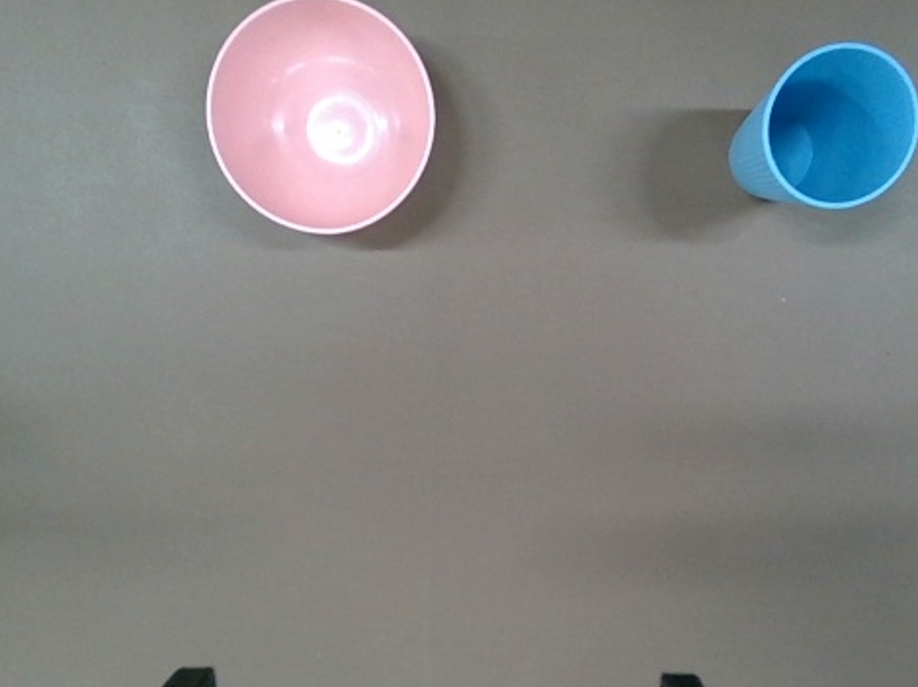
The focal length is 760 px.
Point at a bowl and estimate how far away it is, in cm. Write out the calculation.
Location: (319, 84)
Endpoints: (208, 113), (434, 113)
Size in the image = 434 - 208 = 226 px
Physical size ≈ 13.5 cm
Distance = focal length × physical size / size in the image = 760 × 13.5 / 226 = 45.4 cm
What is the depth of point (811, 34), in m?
0.481
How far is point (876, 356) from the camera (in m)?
0.521
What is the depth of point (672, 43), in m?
0.483
